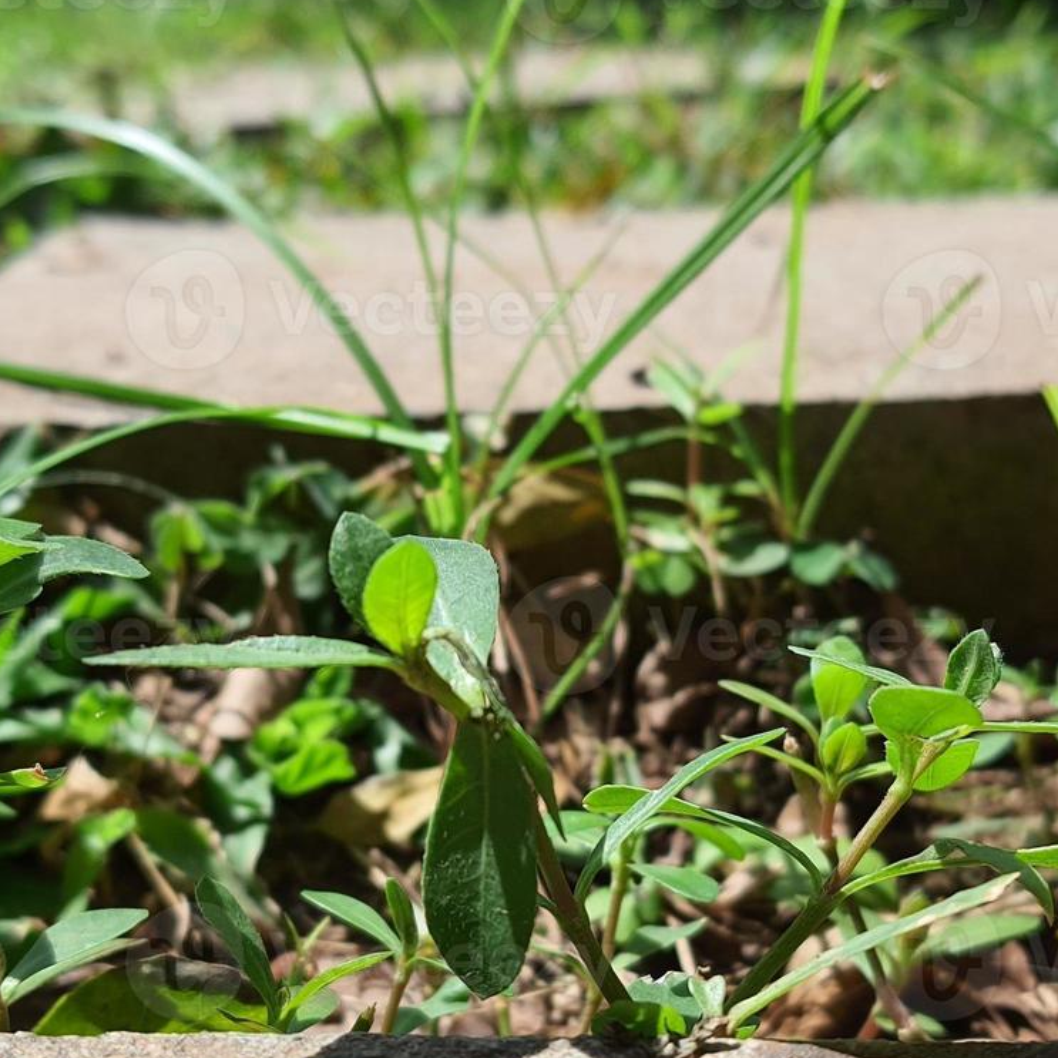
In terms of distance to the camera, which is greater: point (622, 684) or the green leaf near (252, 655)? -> point (622, 684)
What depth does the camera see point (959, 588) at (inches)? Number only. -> 21.7
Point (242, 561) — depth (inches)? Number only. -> 20.3
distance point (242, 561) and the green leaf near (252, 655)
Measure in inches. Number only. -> 7.4
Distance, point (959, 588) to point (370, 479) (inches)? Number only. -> 5.2
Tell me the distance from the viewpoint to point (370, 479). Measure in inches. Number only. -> 20.6
